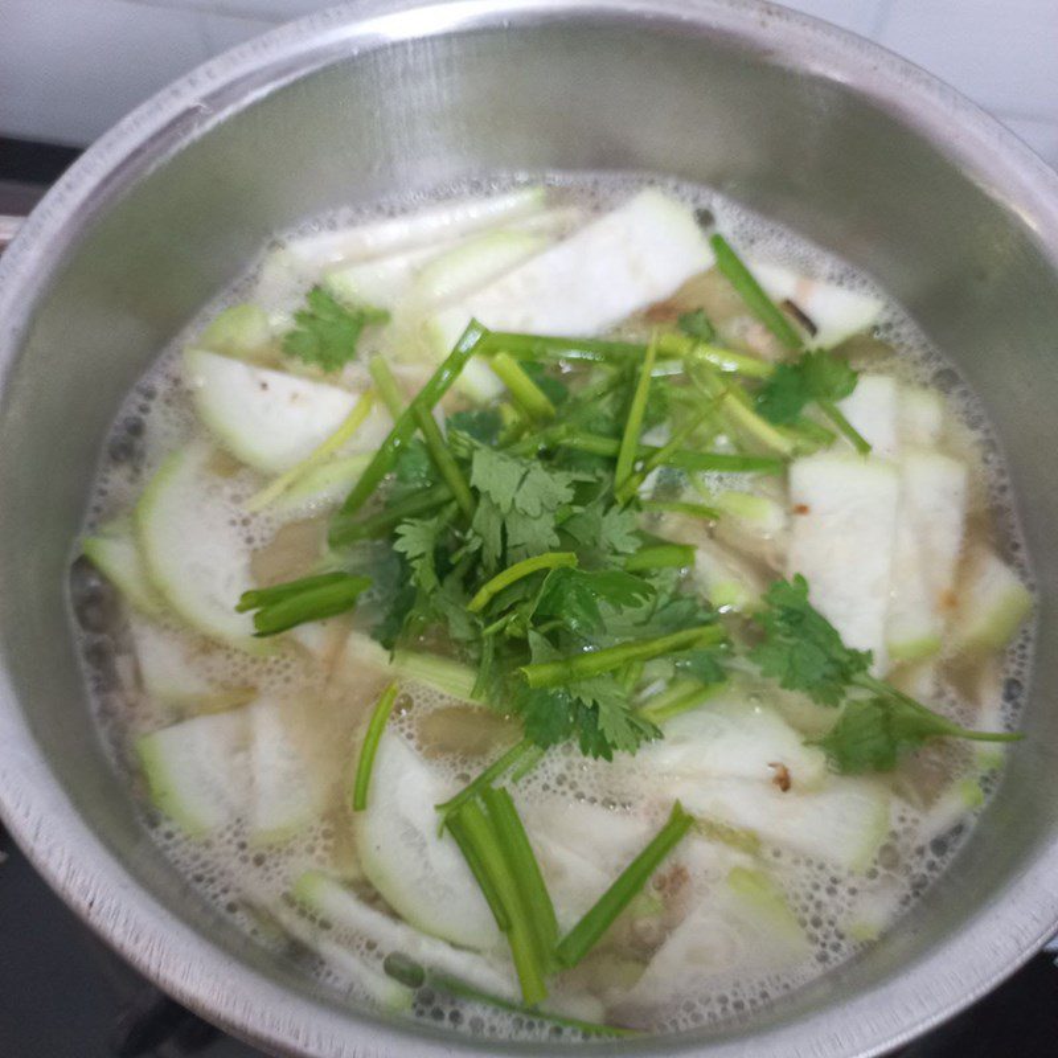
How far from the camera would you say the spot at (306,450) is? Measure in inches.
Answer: 12.4 in
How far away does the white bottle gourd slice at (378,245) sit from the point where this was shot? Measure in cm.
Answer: 34.2 cm
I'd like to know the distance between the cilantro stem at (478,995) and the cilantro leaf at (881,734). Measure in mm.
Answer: 86 mm
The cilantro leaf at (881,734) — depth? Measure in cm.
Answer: 28.5 cm
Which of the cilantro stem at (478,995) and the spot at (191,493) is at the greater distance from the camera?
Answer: the spot at (191,493)
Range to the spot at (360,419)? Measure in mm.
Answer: 315 mm
